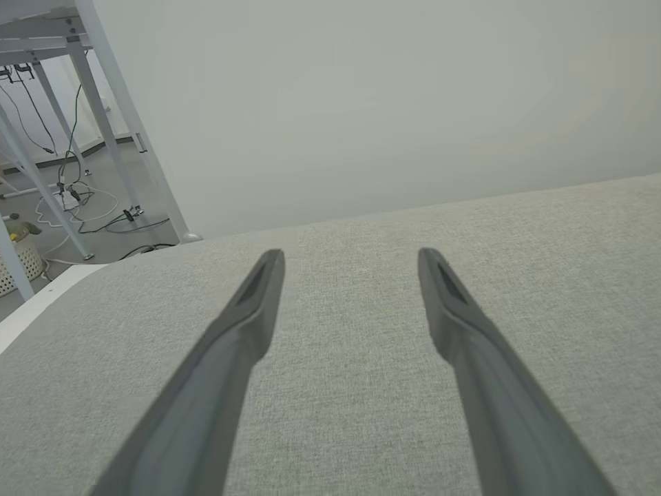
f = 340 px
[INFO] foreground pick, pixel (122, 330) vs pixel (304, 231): Pixel (122, 330)
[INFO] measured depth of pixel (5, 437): 9 inches
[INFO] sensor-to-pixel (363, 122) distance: 22 inches
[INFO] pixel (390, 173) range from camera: 24 inches
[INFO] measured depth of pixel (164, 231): 52 inches
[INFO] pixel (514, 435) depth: 2 inches
